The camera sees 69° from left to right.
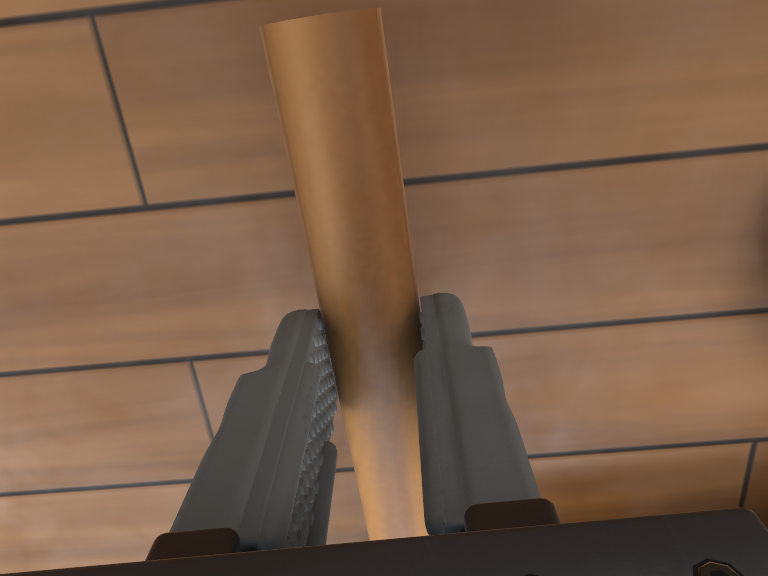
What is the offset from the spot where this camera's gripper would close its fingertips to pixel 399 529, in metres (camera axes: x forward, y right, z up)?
(0.011, 0.006, -0.055)

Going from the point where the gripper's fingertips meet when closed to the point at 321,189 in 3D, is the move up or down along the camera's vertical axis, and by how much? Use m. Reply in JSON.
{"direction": "up", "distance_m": 0.038}

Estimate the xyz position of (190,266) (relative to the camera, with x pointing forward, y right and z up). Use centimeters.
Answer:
(19.9, -6.9, 0.8)

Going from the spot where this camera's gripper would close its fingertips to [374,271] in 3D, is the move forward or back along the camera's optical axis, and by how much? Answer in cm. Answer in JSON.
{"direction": "back", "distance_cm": 2.3}

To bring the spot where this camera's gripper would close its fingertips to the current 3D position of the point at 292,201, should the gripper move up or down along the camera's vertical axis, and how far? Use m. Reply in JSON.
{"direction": "up", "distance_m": 0.045}

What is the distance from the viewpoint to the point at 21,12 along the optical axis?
0.17 metres

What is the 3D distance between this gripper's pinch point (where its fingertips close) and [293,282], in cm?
6.0

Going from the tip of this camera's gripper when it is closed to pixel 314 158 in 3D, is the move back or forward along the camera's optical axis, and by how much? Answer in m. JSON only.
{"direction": "back", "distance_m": 0.033}

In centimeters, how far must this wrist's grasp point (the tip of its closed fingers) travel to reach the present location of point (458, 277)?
5.8

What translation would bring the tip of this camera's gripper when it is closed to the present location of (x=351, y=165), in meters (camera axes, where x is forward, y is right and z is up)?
(-0.033, -0.005, 0.042)

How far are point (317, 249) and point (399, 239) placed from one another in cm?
1.9

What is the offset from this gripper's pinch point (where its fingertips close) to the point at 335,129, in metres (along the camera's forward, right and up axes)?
(-0.037, -0.008, 0.049)

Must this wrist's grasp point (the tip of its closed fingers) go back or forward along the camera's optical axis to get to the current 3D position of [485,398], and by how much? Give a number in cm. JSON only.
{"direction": "back", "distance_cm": 5.1}

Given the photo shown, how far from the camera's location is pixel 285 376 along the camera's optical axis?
0.387ft

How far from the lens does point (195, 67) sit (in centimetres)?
17.1

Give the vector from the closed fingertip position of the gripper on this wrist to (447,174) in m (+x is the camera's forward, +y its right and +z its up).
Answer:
(0.031, 0.023, 0.053)

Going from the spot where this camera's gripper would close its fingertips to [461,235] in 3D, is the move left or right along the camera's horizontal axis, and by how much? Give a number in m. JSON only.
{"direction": "right", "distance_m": 0.029}

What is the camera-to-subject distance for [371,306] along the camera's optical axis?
13.3 cm

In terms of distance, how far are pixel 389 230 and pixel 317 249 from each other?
0.02 metres

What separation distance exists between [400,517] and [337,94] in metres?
0.12
